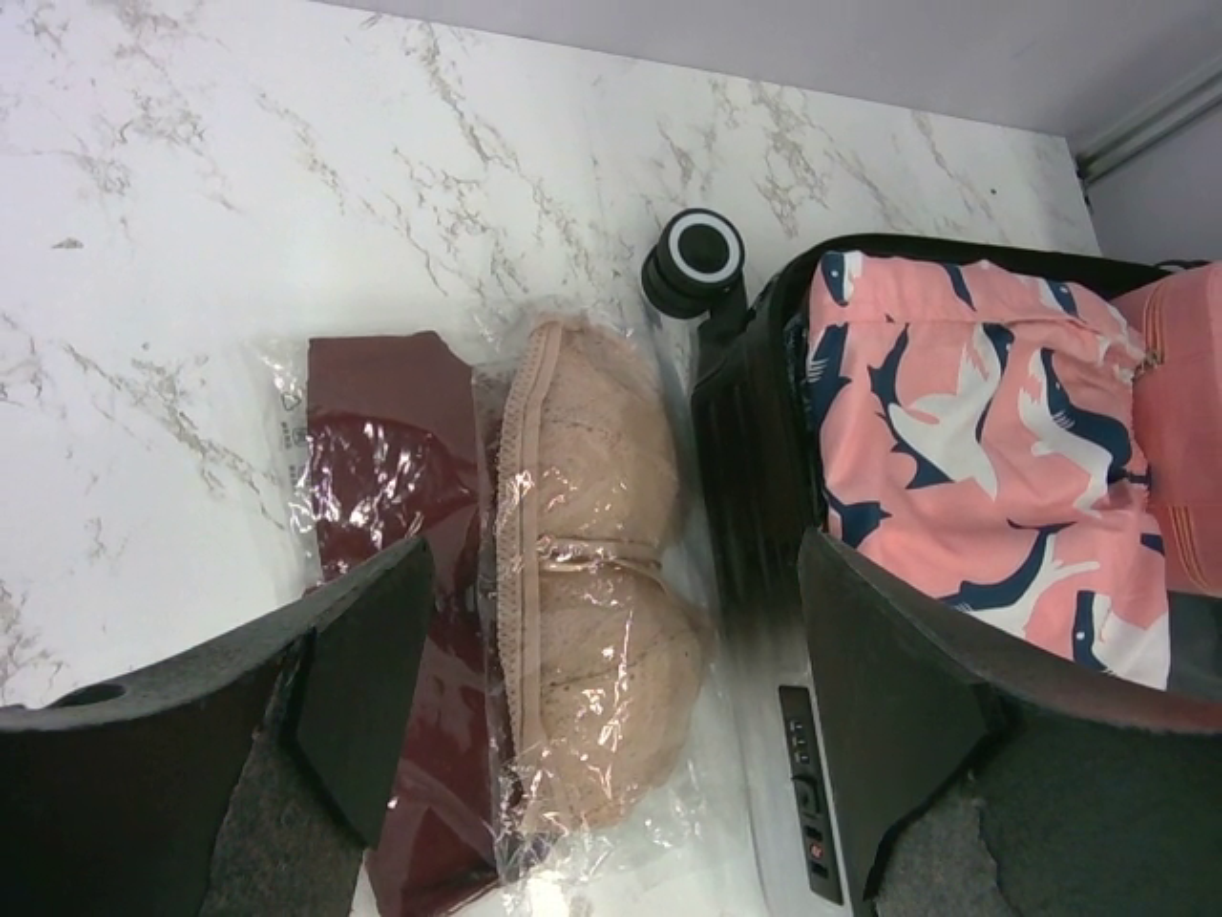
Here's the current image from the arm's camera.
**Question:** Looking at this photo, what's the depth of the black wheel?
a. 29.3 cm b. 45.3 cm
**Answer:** b

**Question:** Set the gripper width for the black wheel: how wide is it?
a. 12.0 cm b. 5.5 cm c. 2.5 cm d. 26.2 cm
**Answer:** b

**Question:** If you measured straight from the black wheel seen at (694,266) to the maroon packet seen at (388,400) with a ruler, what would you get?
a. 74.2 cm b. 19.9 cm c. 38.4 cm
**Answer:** b

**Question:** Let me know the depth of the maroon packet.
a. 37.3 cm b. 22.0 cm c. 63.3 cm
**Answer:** a

